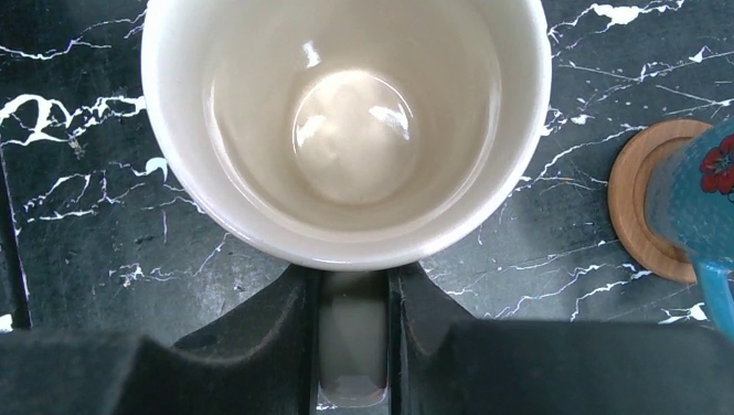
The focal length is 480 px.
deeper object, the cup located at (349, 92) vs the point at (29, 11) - The point at (29, 11)
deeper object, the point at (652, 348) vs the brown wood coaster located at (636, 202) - The brown wood coaster located at (636, 202)
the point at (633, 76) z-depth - 10.4 inches
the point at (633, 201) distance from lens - 9.9 inches
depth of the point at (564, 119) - 10.3 inches
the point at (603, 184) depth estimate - 10.2 inches
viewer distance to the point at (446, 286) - 9.9 inches
